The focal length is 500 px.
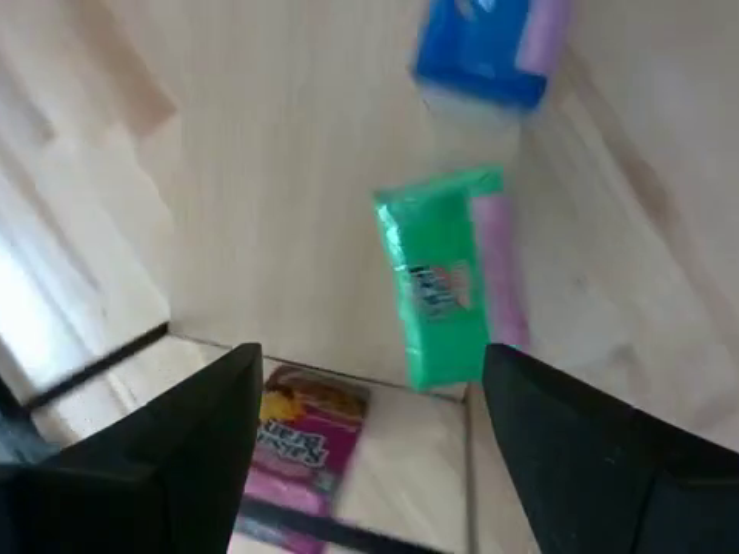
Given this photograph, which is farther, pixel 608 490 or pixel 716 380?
pixel 716 380

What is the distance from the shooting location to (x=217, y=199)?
0.309 meters

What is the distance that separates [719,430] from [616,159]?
7.29 inches

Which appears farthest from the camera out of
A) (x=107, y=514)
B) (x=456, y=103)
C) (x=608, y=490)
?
(x=456, y=103)

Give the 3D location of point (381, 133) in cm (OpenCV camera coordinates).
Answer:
(0.6, -8.2, 28.5)

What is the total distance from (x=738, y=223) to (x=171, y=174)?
37.0 centimetres

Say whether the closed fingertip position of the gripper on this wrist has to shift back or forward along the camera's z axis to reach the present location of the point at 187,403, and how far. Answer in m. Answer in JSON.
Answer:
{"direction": "back", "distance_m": 0.037}

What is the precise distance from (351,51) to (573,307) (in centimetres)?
20.8

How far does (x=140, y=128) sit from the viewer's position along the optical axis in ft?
1.180

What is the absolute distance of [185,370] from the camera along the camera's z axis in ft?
1.274

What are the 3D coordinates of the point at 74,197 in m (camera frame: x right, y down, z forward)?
(-0.235, -0.063, 0.379)

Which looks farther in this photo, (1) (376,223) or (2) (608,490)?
(1) (376,223)

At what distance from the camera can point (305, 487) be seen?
0.250m

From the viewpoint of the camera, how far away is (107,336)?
0.396m

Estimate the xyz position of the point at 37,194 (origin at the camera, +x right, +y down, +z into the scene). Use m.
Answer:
(-0.270, -0.067, 0.384)

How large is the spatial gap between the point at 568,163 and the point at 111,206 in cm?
32.9

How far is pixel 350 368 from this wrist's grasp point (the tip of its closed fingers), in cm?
20.9

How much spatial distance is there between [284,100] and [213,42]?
58 mm

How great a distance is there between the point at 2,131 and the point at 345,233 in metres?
0.308

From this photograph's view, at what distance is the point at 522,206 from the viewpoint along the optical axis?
32.3 centimetres

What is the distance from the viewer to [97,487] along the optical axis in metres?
0.042

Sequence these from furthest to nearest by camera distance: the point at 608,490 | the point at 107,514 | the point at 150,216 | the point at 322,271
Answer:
the point at 150,216
the point at 322,271
the point at 608,490
the point at 107,514

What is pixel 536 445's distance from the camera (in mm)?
86

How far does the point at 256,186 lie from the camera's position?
30.3 centimetres

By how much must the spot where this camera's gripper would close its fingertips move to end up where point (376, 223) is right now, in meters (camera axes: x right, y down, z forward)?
(0.001, -0.051, 0.185)

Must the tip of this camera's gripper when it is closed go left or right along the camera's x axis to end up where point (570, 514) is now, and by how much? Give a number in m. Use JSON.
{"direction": "right", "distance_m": 0.028}

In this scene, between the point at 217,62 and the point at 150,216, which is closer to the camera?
the point at 217,62
